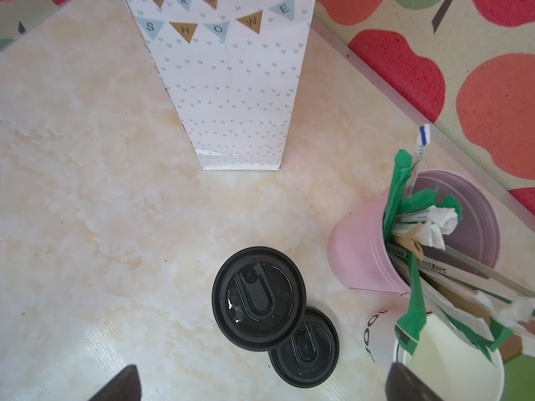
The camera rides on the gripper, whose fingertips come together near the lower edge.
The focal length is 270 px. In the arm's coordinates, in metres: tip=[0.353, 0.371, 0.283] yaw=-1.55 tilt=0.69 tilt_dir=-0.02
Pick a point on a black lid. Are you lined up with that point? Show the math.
Black lid: at (259, 294)
Where the gripper would land, going straight down: (253, 324)
Offset right in the picture ≈ 0.006 m
Offset up in the picture ≈ 0.025 m
Picture right, in the arm's axes = (cos(yaw), sin(yaw)) = (cos(-1.55), sin(-1.55)) = (0.021, -1.000)
Picture up, in the arm's axes = (-sin(yaw), cos(yaw)) = (1.000, 0.021)
Move = offset right × picture right + offset up × picture up = 0.006 × (0.021, -1.000) + 0.025 × (1.000, 0.021) = (0.025, -0.005) m
Target = tip + move = (0.353, 0.371) + (0.025, -0.005) = (0.378, 0.366) m
Distance to move = √(0.025² + (-0.005)²) = 0.025 m
Lined up (within 0.02 m)? 0.025 ≥ 0.02, so no
